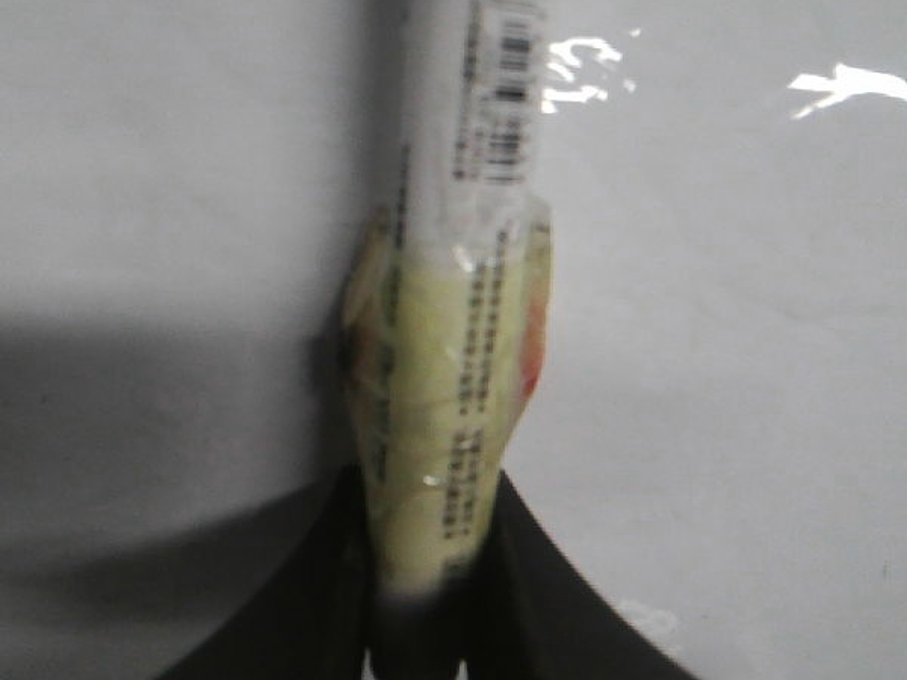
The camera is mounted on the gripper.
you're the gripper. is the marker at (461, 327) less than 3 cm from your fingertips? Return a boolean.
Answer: False
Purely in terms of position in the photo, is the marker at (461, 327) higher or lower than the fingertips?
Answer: Higher
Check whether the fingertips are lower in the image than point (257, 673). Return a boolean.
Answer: False
